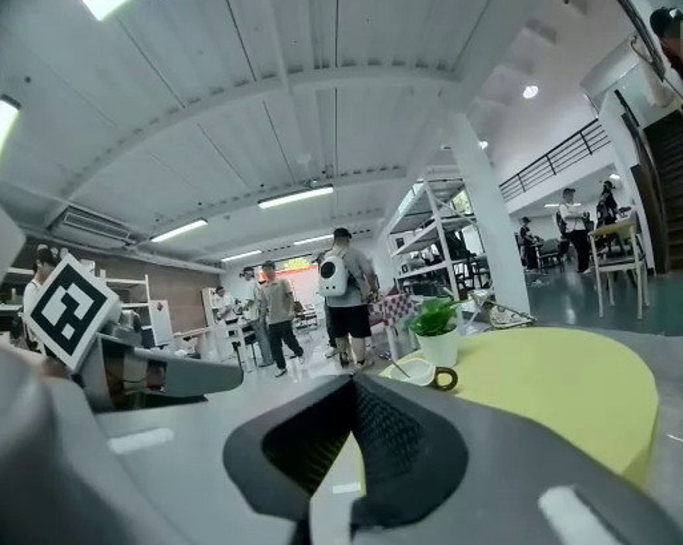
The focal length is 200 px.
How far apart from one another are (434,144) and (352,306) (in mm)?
2333

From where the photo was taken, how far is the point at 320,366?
2638 millimetres

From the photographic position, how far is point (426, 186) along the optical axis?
1.814 m

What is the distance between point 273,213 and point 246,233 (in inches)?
46.46

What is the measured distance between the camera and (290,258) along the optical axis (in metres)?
5.133

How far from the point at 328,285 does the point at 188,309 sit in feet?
16.901

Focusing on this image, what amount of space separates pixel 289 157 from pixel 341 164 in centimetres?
80.5

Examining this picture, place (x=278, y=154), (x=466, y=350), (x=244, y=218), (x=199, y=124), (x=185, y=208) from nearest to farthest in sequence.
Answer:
(x=466, y=350) < (x=199, y=124) < (x=278, y=154) < (x=185, y=208) < (x=244, y=218)

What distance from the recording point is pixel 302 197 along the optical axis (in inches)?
115.88

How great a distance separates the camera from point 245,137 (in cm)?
193.4

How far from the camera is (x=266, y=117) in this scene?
5.711 ft

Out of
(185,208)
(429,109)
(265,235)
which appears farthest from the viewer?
(265,235)

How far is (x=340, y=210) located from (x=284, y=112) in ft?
9.779

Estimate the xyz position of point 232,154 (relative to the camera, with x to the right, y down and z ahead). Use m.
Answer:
(-1.360, -1.452, 2.134)

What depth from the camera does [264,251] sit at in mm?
5226

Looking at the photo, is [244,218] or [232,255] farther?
[232,255]

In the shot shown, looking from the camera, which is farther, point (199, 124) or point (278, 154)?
point (278, 154)

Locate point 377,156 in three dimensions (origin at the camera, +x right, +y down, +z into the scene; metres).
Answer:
(0.532, -1.785, 2.795)

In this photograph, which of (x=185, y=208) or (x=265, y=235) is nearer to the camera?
(x=185, y=208)

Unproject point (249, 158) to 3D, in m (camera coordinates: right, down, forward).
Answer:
(-1.201, -1.472, 2.304)

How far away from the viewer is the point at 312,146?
2356mm

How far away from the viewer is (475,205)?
1.714 meters

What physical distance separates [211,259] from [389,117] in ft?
18.344
